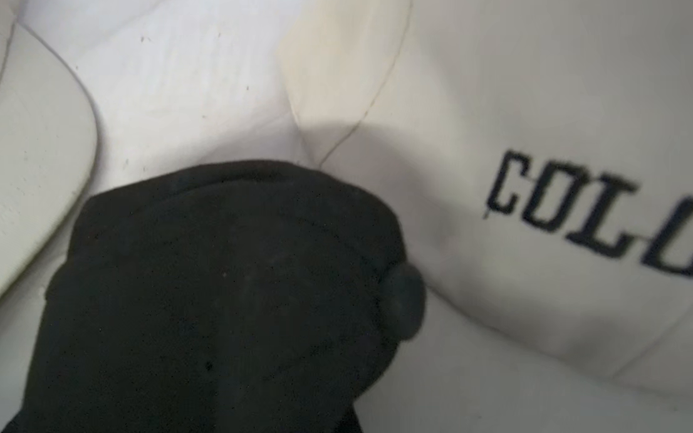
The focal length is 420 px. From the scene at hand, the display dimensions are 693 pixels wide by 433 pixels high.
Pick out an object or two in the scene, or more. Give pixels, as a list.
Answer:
- stray black cap (230, 292)

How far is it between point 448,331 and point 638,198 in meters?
0.061

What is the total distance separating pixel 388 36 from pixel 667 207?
0.074 meters

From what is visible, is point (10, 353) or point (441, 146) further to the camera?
point (10, 353)

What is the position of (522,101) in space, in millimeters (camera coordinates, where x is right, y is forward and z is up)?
(37, 107, 24)

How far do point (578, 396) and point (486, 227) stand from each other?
0.052 meters

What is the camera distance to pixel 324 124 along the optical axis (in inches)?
5.88

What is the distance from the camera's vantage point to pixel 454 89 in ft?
0.385

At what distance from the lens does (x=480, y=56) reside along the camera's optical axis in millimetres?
111

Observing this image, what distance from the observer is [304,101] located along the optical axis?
156mm

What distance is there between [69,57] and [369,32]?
0.166m

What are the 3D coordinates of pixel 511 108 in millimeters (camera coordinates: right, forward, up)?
(36, 109, 23)

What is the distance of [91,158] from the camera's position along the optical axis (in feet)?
0.571

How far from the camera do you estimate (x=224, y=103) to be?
0.576ft

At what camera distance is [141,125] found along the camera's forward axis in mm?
178

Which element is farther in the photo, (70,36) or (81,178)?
(70,36)

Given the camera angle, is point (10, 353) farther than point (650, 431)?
Yes

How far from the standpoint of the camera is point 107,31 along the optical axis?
200 millimetres
